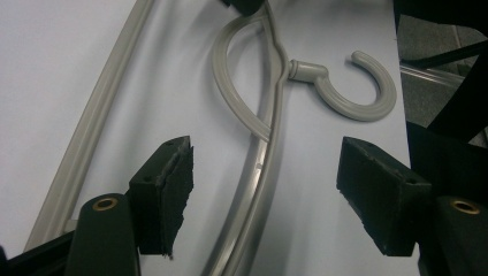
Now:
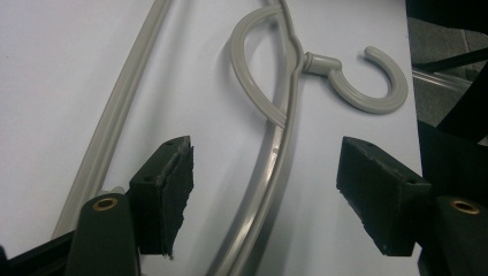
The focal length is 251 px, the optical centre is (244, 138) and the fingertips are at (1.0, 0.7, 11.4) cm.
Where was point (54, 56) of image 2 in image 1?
[30, 69]
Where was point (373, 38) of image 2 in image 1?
[360, 42]
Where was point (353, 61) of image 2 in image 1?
[341, 67]
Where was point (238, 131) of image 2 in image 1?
[223, 146]
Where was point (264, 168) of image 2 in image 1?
[248, 184]
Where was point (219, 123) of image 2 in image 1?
[201, 138]
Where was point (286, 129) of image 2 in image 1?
[270, 142]
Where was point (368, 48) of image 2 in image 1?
[356, 53]
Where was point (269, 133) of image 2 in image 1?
[253, 147]
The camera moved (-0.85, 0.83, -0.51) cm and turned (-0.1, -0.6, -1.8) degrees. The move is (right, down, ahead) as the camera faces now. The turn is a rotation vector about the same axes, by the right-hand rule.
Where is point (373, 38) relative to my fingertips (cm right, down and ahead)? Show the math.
In image 1: (360, 42)
Lens distortion: small
Corrected for the turn = (360, 42) rotated by (0.1, 0.6, 1.8) degrees = (366, 45)
Shift in x = 366 − 373 = -7 px, too small to triangulate
Depth ≈ 22.5 cm
Right of the camera ≈ 11.7 cm
Down from the camera ≈ -9.1 cm
From the fingertips = (right, down, depth) − fingertips = (11.7, -9.1, 22.5) − (1.0, 0.7, 11.4) = (10.7, -9.8, 11.1) cm
Between the fingers? no
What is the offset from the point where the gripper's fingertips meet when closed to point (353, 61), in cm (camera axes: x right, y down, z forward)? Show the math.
In image 1: (341, 67)
Lens distortion: small
Corrected for the turn = (341, 67) rotated by (0.1, 0.6, 1.8) degrees = (346, 69)
Shift in y = 69 − 61 = 8 px, too small to triangulate
Depth ≈ 20.7 cm
Right of the camera = (x − centre x) × depth ÷ focal length = (353 − 244) × 20.7 ÷ 251 = 9.0 cm
Down from the camera = (y − centre y) × depth ÷ focal length = (61 − 138) × 20.7 ÷ 251 = -6.4 cm
From the fingertips = (right, down, depth) − fingertips = (9.0, -6.4, 20.7) − (1.0, 0.7, 11.4) = (8.0, -7.1, 9.3) cm
Between the fingers? no
